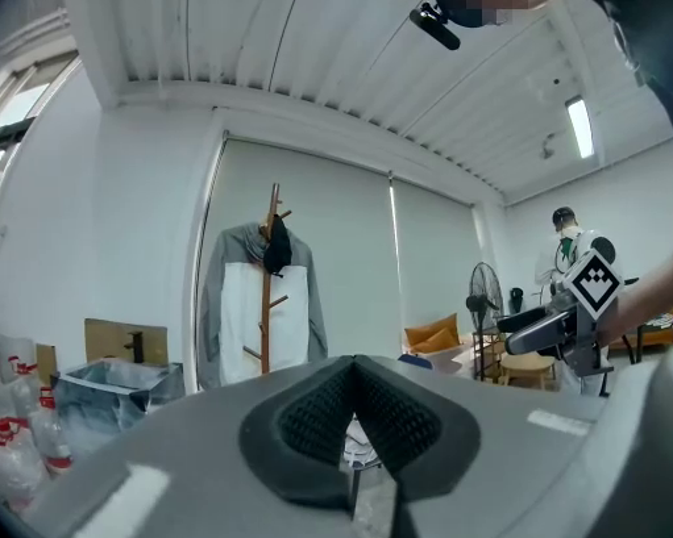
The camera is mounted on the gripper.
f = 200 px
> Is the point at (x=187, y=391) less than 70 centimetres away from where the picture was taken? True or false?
False.
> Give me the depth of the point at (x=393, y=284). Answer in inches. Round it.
The depth is 74 inches.
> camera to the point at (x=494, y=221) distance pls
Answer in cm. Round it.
About 280 centimetres from the camera.
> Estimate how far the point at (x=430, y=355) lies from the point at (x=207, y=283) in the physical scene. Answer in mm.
My estimate is 1649 millimetres.
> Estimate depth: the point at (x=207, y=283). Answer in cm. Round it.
Approximately 69 centimetres.
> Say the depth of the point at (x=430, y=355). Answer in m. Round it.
Looks like 1.50 metres.
